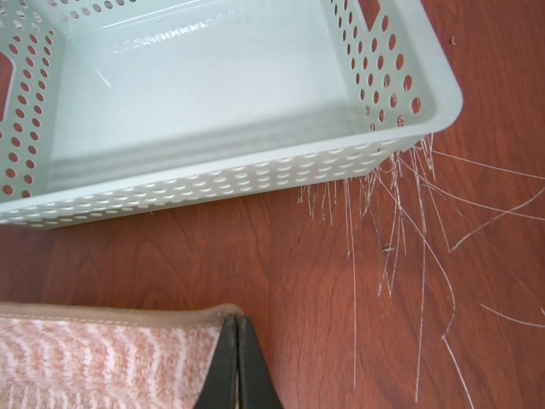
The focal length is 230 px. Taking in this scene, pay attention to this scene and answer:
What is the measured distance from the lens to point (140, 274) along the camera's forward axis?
19.3cm

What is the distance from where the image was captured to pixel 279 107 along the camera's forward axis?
224 millimetres

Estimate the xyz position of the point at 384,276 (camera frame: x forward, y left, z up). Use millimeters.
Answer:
(188, -83, -51)

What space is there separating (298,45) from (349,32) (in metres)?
0.056

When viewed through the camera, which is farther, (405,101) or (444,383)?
(444,383)

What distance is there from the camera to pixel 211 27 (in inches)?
9.86

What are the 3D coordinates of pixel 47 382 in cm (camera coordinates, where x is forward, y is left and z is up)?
(14.0, 15.6, -11.6)

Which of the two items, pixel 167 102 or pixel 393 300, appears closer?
pixel 393 300

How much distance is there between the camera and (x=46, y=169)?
0.689ft

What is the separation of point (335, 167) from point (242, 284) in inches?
4.44

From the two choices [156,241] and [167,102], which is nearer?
[156,241]

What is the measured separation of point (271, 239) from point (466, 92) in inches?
8.19

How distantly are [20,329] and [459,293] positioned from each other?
0.292 m

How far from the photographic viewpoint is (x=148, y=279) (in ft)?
0.629

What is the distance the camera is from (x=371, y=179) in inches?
8.11

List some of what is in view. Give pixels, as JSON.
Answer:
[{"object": "empty mint-green basket", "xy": [172, 191]}]

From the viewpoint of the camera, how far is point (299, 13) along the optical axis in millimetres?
247

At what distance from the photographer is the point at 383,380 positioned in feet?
0.564
